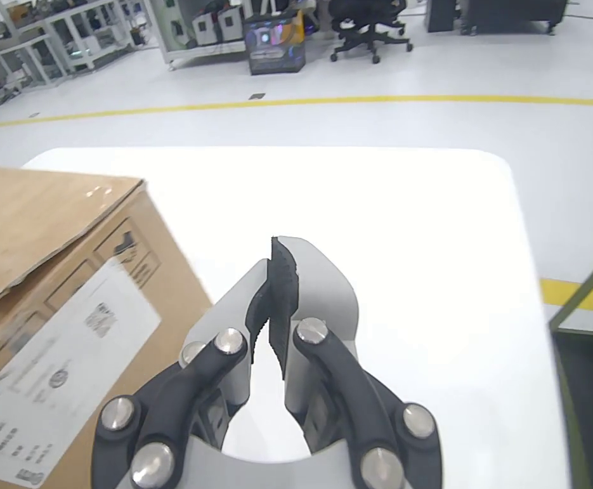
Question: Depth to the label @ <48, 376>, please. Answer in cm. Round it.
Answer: 15

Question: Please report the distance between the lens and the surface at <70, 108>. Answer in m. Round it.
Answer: 3.00

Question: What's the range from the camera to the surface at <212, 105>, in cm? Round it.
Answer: 242

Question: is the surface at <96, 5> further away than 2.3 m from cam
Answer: Yep.

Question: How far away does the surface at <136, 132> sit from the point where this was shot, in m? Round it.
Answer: 2.29

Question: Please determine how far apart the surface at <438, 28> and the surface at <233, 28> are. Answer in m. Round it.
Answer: 1.97

